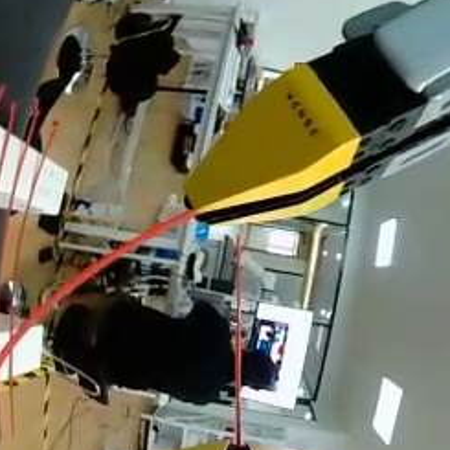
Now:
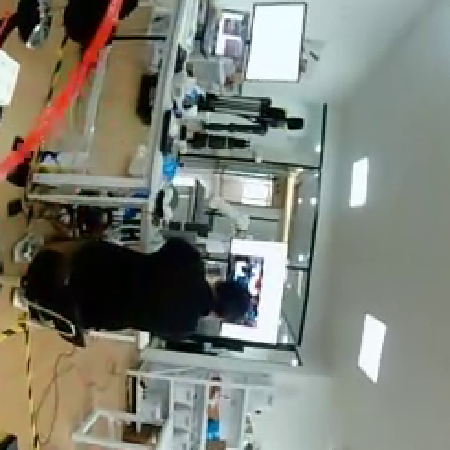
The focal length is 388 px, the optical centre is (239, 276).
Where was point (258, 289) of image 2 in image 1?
[280, 354]
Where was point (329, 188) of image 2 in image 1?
[356, 246]
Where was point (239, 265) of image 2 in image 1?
[264, 329]
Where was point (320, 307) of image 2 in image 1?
[338, 364]
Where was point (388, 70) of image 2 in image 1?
hidden
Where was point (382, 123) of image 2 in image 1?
[412, 186]
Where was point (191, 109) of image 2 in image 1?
hidden
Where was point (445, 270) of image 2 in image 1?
out of view
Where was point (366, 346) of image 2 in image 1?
[381, 408]
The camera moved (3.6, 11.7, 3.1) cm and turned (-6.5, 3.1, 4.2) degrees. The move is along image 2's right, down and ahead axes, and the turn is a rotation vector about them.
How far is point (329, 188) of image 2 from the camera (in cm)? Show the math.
Same point in image 1: (356, 246)
Lens distortion: too large to triangulate
Estimated depth ≈ 587.9 cm
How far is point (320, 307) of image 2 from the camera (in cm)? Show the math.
Same point in image 1: (338, 364)
Lens distortion: too large to triangulate
Estimated depth ≈ 604.8 cm
